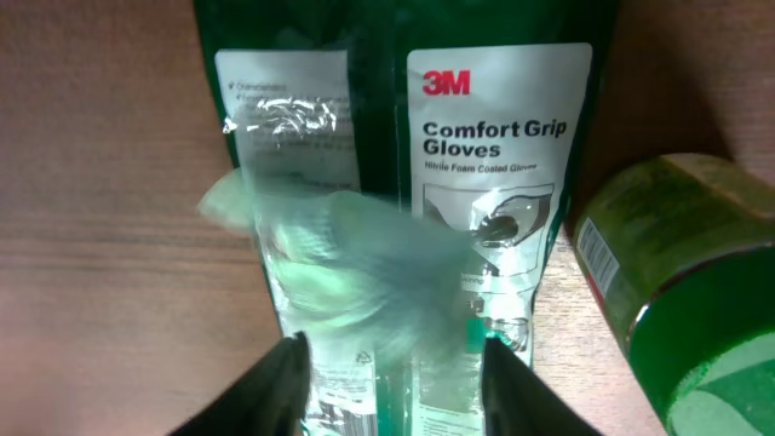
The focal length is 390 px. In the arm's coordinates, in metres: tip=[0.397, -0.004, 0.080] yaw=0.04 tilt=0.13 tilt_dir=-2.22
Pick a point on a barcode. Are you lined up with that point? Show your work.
Barcode: at (598, 258)
Spot straight below the gripper: (395, 253)
Offset right in the image ≈ 0.070 m
Offset up in the image ≈ -0.002 m
Image right, in the arm's axes = (cos(yaw), sin(yaw)) = (cos(0.04), sin(0.04)) = (0.999, 0.040)
Image up, in the arm's axes = (-sin(yaw), cos(yaw)) = (-0.040, 0.999)
Move = offset right × image right + offset up × image up = 0.070 × (0.999, 0.040) + (-0.002) × (-0.040, 0.999) = (0.070, 0.001) m
New position = tip + move = (0.397, -0.004) + (0.070, 0.001) = (0.467, -0.003) m
Distance to move = √(0.070² + 0.001²) = 0.070 m
Lined up (within 0.02 m)? 0.070 ≥ 0.02, so no
